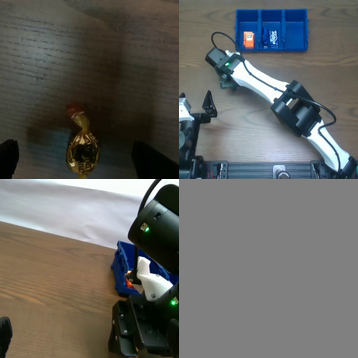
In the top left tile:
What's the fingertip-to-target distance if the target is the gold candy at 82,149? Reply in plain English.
The distance separating the gold candy at 82,149 from the fingertips is 6 millimeters.
